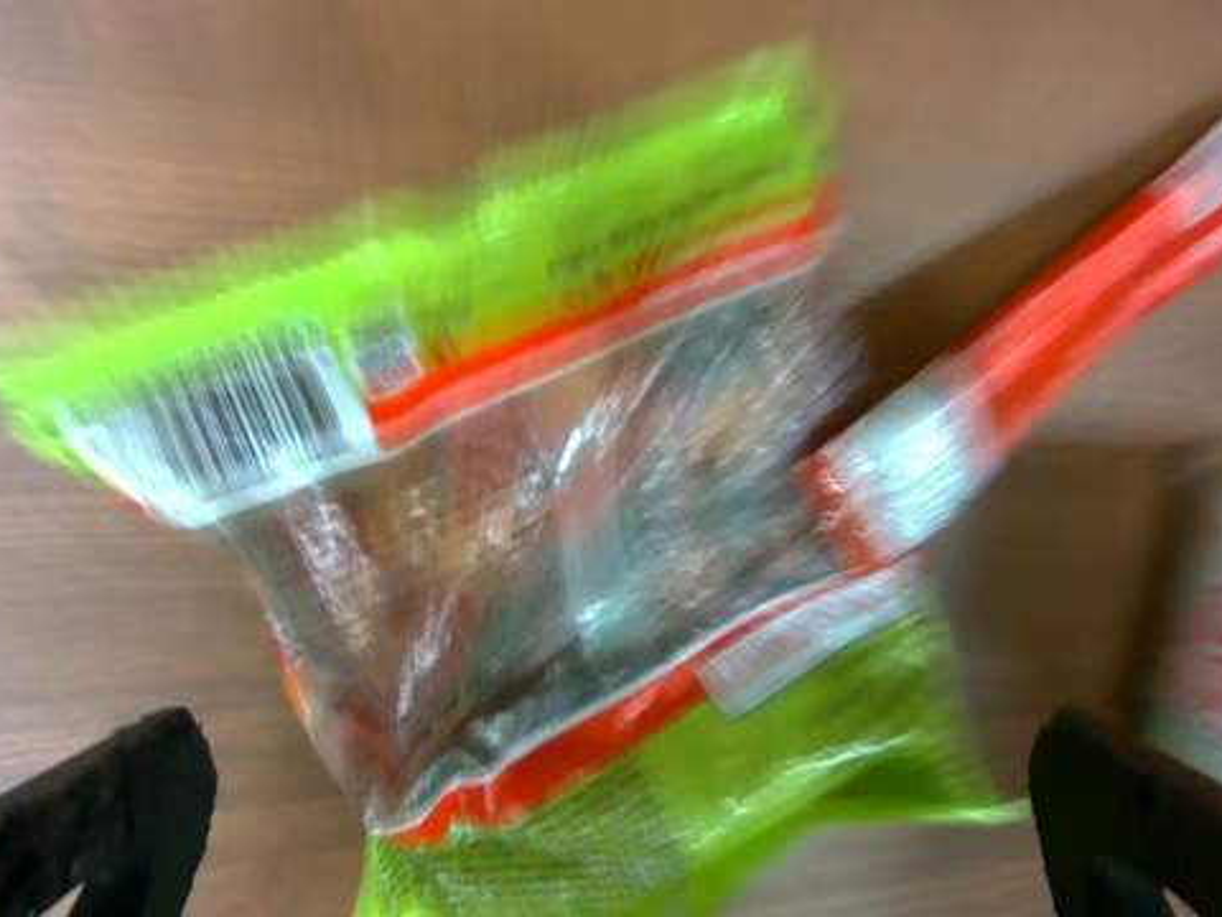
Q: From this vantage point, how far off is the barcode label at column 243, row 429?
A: 0.120m
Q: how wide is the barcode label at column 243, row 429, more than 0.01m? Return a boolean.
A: True
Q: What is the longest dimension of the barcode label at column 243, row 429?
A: 0.036m
